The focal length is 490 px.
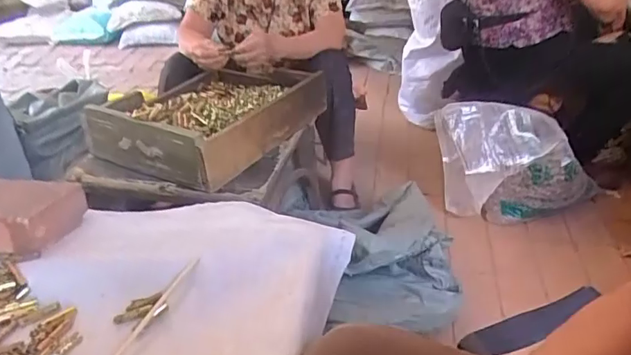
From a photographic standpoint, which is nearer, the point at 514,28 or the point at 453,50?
the point at 514,28

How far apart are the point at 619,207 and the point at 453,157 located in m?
0.576

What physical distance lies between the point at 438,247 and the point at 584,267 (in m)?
0.535

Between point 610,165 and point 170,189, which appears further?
point 610,165

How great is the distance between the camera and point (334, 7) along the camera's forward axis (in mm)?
1427

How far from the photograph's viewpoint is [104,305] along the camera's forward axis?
51.3 cm

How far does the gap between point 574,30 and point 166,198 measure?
1347 mm

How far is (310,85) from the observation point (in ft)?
3.816

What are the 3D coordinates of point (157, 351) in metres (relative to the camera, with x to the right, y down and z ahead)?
(-0.143, 0.158, 0.451)

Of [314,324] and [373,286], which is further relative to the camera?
[373,286]

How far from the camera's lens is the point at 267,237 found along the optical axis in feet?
1.837

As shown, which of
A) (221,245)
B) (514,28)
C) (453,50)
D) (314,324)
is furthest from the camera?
(453,50)

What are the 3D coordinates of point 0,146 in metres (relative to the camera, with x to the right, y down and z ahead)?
(-0.528, -0.052, 0.837)

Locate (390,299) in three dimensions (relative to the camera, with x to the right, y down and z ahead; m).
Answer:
(0.166, 0.272, 1.088)

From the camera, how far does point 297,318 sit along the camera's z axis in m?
0.462

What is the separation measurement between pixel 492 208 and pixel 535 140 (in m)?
0.237

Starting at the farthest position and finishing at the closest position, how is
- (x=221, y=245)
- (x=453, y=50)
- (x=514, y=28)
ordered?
(x=453, y=50) → (x=514, y=28) → (x=221, y=245)

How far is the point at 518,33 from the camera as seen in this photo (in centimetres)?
148.7

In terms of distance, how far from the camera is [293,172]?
49.84 inches

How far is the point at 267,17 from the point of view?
1419 mm

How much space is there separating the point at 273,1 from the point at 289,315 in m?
1.164

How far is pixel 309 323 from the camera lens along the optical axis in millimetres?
461

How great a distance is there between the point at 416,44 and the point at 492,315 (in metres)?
1.207
